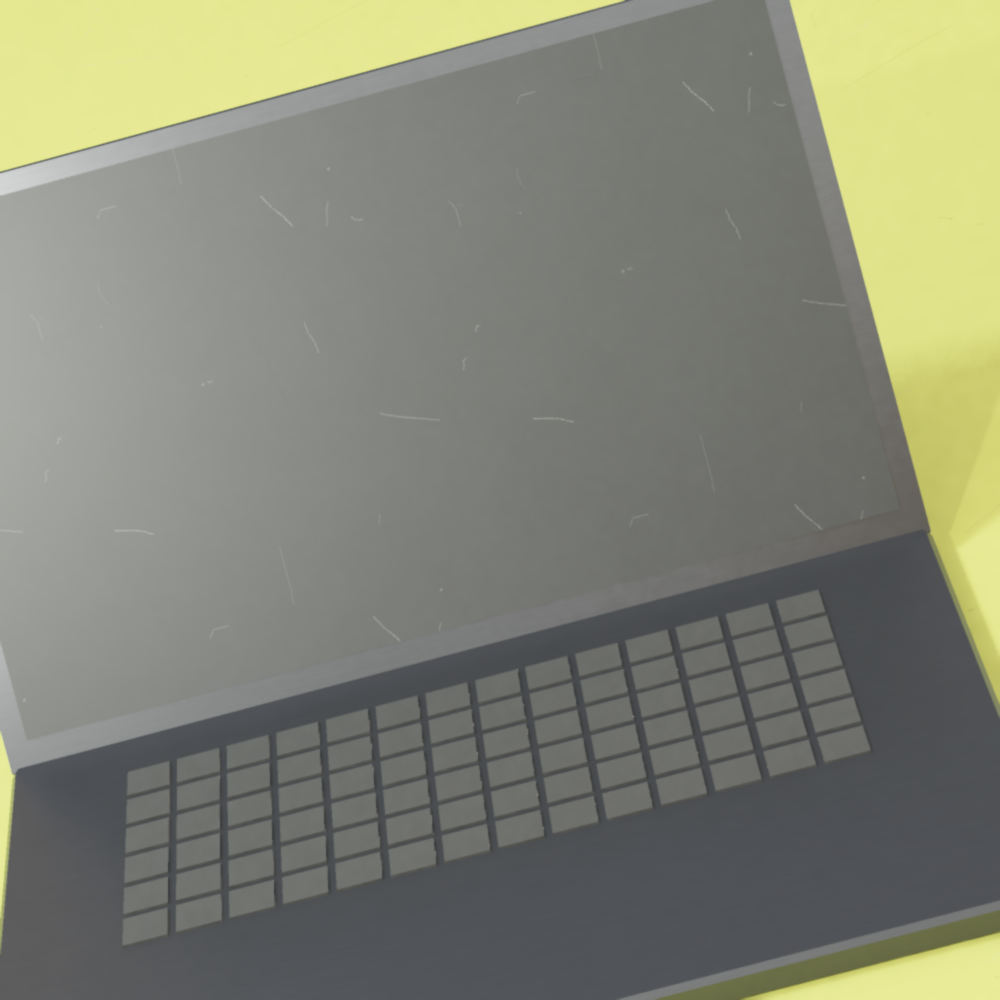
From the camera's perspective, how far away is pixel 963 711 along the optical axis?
3.854ft

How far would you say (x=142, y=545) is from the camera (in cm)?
129.8

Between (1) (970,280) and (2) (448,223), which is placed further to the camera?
(1) (970,280)

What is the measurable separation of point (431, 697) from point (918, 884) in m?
0.238

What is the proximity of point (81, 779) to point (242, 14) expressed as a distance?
81.4 cm

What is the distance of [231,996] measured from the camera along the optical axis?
1140 mm

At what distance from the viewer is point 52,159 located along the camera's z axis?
1.296 metres

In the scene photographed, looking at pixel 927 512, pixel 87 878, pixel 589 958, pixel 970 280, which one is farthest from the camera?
pixel 970 280

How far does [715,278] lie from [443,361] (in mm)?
106

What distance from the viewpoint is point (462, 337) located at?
1290 millimetres

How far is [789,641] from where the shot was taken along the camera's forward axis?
1.240 meters

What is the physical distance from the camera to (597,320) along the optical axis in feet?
4.225

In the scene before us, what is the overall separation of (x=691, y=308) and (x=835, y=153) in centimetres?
36.1

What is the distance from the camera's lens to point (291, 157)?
1291mm

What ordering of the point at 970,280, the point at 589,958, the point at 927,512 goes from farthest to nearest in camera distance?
the point at 970,280
the point at 927,512
the point at 589,958

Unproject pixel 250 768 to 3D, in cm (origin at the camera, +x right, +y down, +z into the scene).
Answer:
(-9.1, 9.8, 125.8)

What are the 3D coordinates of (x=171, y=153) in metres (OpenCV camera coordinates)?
(-0.123, -0.129, 1.293)

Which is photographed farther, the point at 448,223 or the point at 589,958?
the point at 448,223

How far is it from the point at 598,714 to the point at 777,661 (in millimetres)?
66

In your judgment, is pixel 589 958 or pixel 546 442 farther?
pixel 546 442

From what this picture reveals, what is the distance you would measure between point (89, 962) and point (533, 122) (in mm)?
352

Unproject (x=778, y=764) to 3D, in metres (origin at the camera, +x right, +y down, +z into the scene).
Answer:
(0.094, 0.090, 1.174)

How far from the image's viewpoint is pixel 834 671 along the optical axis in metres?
1.215
